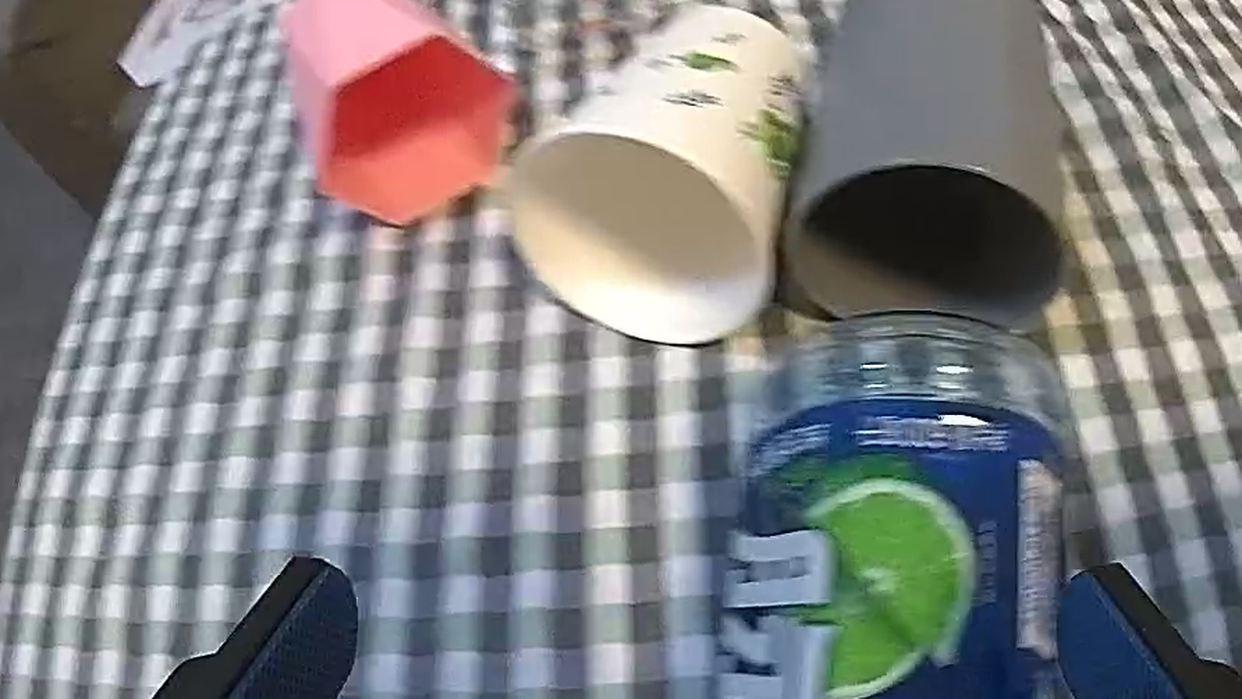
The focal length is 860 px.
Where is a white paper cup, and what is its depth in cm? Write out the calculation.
Position in the image: (648, 205)
Endpoints: (526, 146), (783, 189)
Span in the image = √((783 − 526)² + (189 − 146)²) = 261 px
Physical span ≈ 6.3 cm
Depth = focal length × physical span / span in the image = 860 × 6.3 / 261 = 20.8 cm
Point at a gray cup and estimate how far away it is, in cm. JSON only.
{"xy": [926, 198], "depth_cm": 24.9}
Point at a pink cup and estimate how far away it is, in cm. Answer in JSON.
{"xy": [400, 110], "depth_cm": 24.2}
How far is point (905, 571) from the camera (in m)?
0.133
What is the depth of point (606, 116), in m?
0.196
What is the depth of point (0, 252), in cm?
101.0
